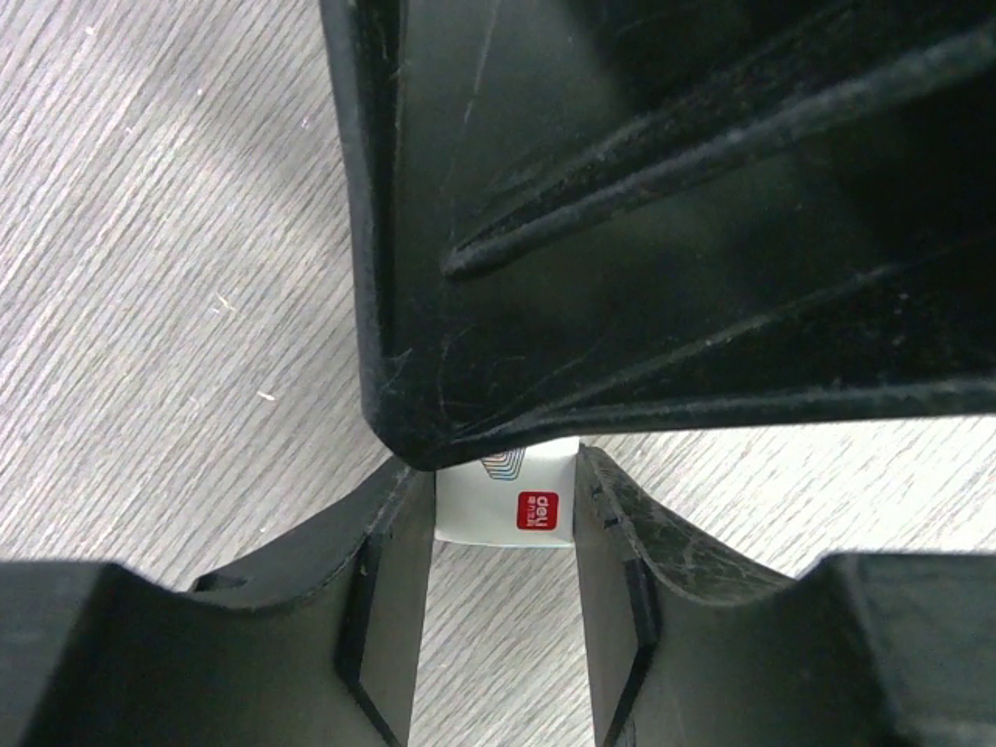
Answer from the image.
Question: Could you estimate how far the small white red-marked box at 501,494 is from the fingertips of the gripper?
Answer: 1.1 cm.

